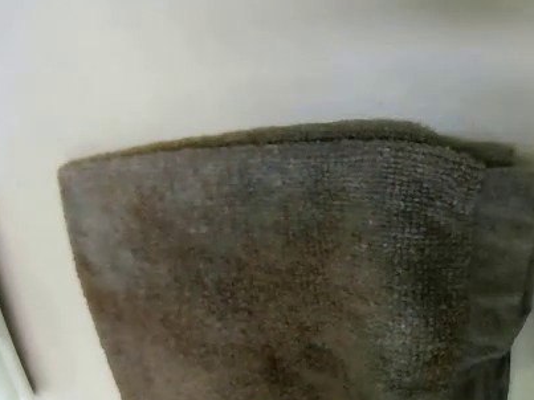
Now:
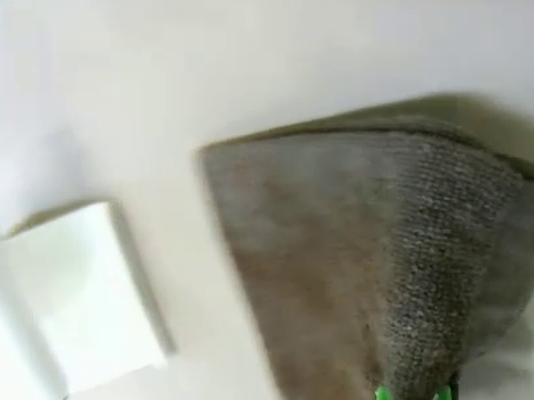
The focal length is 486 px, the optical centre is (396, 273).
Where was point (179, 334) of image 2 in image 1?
[43, 373]
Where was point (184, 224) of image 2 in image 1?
[47, 241]
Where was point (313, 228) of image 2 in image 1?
[202, 249]
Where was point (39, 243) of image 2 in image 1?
out of view
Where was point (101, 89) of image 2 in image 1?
out of view
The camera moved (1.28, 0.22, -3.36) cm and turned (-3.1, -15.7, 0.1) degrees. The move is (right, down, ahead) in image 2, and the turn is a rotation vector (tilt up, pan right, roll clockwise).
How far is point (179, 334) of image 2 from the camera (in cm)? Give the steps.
In image 1: (43, 373)
Lens distortion: too large to triangulate
Depth ≈ 27.6 cm
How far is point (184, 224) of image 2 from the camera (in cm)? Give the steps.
In image 1: (47, 241)
Lens distortion: too large to triangulate
Depth ≈ 22.8 cm
